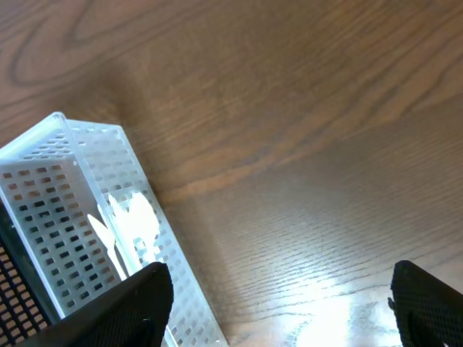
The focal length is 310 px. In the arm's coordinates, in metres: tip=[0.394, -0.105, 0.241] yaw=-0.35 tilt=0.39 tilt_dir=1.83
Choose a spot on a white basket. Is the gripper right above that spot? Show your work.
White basket: at (40, 184)
Where the gripper would land: (329, 179)
Gap right in the picture ≈ -0.342 m
Gap up in the picture ≈ -0.013 m
Picture right, in the arm's axes = (cos(yaw), sin(yaw)) = (cos(-0.35), sin(-0.35)) = (0.939, -0.343)
Picture up, in the arm's axes = (-sin(yaw), cos(yaw)) = (0.343, 0.939)
Move = gap right × picture right + gap up × picture up = -0.342 × (0.939, -0.343) + (-0.013) × (0.343, 0.939) = (-0.326, 0.105) m
New position = tip + move = (0.394, -0.105) + (-0.326, 0.105) = (0.068, 0.000) m
Length of the move = √((-0.326)² + 0.105²) = 0.342 m
Lined up (within 0.02 m)? 0.342 ≥ 0.02, so no
